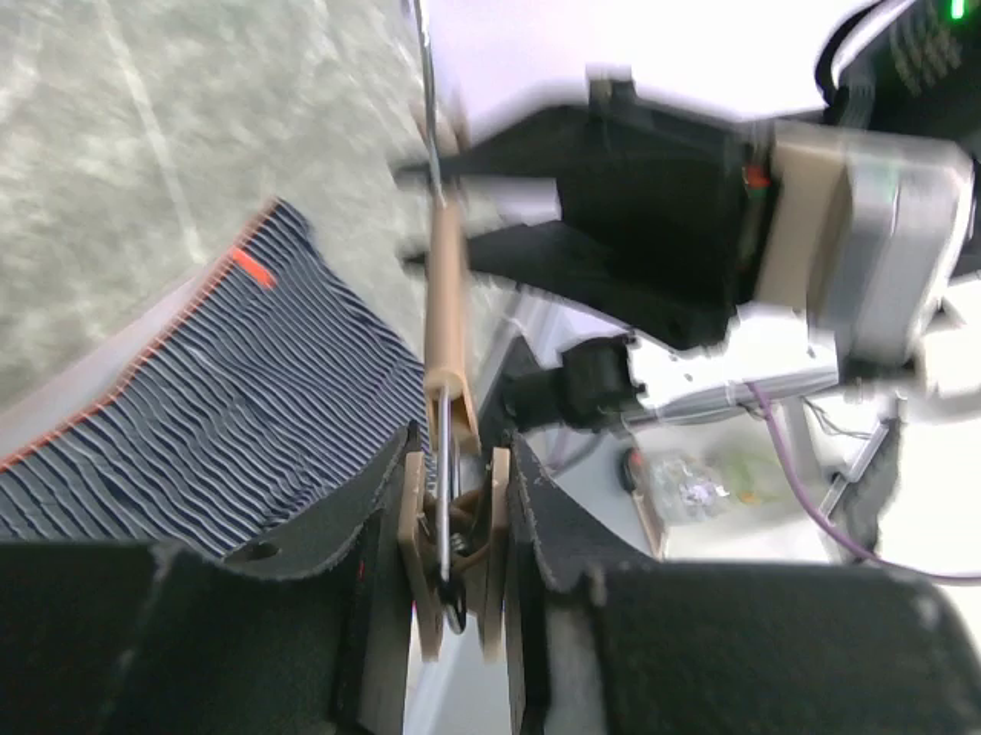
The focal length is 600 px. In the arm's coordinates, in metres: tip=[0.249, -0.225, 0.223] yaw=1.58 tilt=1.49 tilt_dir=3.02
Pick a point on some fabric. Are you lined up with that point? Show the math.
Fabric: at (278, 383)
Spot straight below the gripper: (48, 546)
Gap right in the image ~ 0.090 m
Gap up in the image ~ 0.121 m
Image right, in the arm's axes = (cos(yaw), sin(yaw)) = (cos(1.58), sin(1.58)) = (-0.009, 1.000)
Image up, in the arm's axes = (-sin(yaw), cos(yaw)) = (-1.000, -0.009)
Move = gap right * image right + gap up * image up = 0.090 * (-0.009, 1.000) + 0.121 * (-1.000, -0.009) = (-0.122, 0.089) m
New position = tip + move = (0.249, -0.225) + (-0.122, 0.089) = (0.127, -0.136) m
Length of the move = sqrt((-0.122)**2 + 0.089**2) = 0.151 m
Lined up (within 0.02 m)? 0.151 >= 0.02, so no
